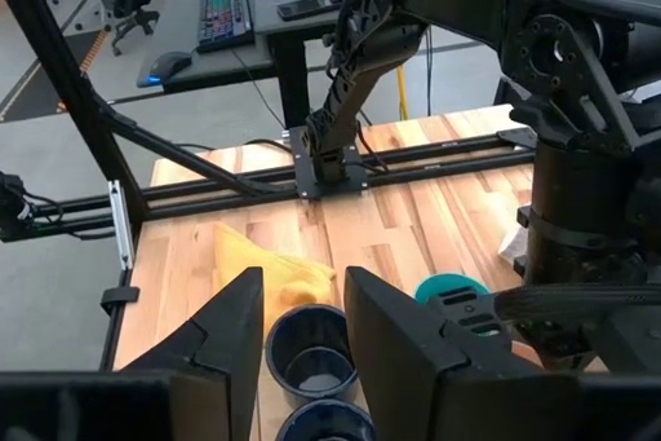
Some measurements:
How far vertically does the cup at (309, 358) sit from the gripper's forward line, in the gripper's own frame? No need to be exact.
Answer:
down by 29cm
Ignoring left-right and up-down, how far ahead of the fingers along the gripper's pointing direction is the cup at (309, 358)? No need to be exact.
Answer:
32cm
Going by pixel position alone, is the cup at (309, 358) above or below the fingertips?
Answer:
below
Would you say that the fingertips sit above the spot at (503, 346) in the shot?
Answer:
yes
